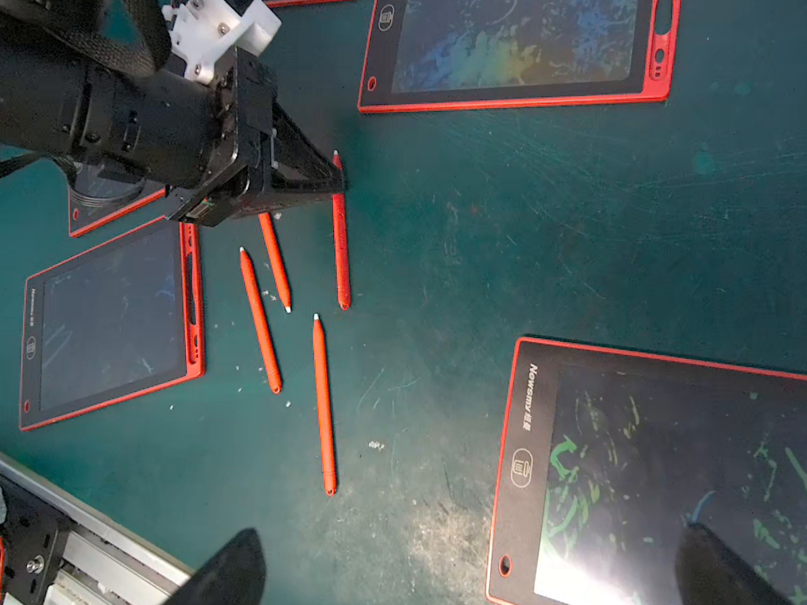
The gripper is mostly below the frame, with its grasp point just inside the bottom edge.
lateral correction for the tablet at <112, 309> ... left
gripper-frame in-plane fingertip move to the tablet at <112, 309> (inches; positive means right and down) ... (-12.7, 3.7)
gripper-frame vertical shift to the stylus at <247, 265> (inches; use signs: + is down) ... 1.7
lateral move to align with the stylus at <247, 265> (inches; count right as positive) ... -6.9
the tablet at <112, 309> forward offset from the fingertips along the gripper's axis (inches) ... 11.6
